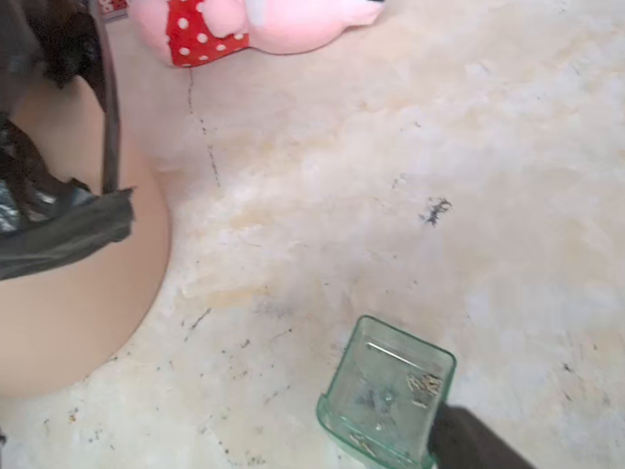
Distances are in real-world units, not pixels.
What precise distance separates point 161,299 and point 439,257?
18.6 centimetres

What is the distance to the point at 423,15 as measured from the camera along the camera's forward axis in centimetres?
43.2

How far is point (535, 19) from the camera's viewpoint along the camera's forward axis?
0.419m

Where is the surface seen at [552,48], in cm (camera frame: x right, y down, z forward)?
(17.9, -13.7, 40.2)

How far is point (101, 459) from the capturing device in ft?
0.925

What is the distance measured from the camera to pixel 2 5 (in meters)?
0.120

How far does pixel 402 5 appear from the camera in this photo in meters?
0.442

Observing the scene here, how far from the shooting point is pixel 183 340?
31.3cm

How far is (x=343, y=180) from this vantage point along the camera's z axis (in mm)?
361

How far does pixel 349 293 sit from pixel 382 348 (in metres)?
0.040

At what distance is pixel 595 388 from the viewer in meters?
0.291

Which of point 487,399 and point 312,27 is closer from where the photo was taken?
point 487,399

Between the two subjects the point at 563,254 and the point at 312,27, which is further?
the point at 312,27

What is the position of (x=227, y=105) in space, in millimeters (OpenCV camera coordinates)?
(-76, -107, 404)

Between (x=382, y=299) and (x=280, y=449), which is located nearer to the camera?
(x=280, y=449)

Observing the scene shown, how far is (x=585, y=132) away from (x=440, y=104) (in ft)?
0.302

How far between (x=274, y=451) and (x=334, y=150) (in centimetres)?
20.0

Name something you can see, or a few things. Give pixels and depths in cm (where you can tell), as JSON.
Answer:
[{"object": "clear green sharpener tray", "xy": [383, 396]}, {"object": "table", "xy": [518, 147], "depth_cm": 36.3}]
